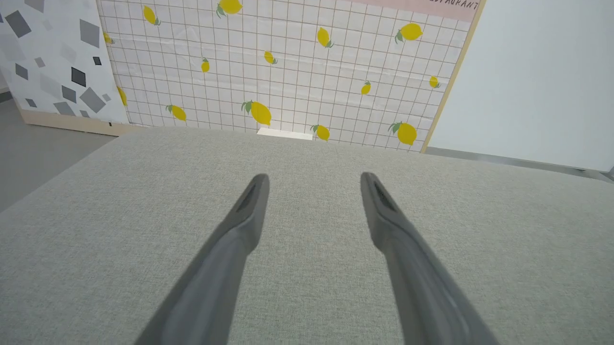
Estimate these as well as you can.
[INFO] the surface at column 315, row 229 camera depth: 243mm.
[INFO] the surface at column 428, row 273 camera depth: 60mm.
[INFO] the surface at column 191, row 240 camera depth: 220mm.
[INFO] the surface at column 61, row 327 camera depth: 151mm.
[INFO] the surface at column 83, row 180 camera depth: 289mm.
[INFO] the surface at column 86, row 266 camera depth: 190mm.
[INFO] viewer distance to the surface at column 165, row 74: 877mm.
